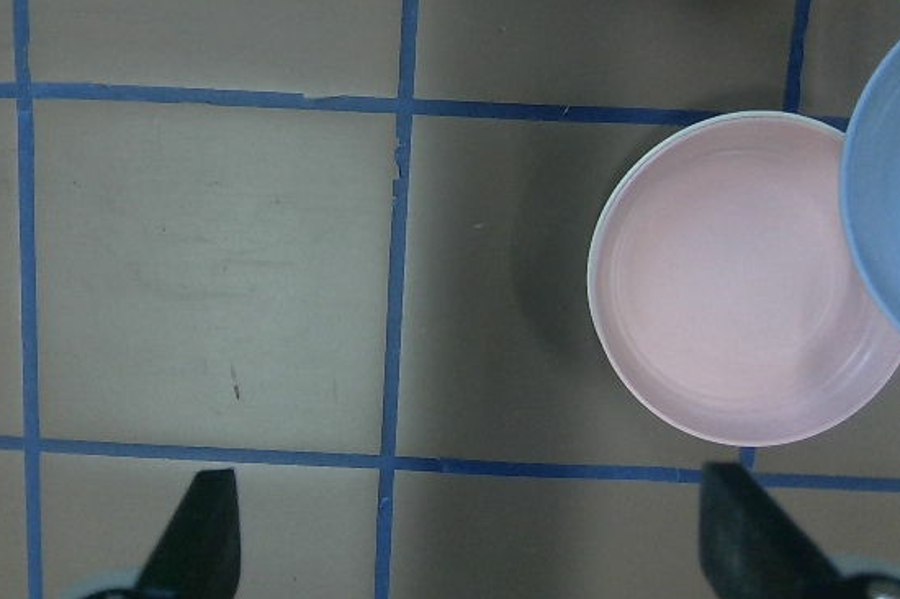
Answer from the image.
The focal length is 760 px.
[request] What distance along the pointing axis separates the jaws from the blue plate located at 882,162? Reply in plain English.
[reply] Looks like 26.1 cm.
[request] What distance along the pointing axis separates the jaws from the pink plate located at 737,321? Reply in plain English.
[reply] Looks like 32.8 cm.
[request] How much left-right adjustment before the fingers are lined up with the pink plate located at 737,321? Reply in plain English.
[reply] 19.9 cm right, more or less.
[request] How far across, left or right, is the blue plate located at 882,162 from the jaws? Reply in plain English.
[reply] Something like 24.5 cm right.
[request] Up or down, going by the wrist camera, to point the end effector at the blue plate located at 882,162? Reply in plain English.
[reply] Should be up.
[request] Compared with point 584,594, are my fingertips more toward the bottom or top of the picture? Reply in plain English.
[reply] The fingertips are nearer the top of the picture than point 584,594.
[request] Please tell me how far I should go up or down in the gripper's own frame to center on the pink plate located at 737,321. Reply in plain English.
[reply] Shift 5.1 cm down.
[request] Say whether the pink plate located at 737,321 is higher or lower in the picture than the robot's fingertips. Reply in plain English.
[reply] The pink plate located at 737,321 is higher in the picture.
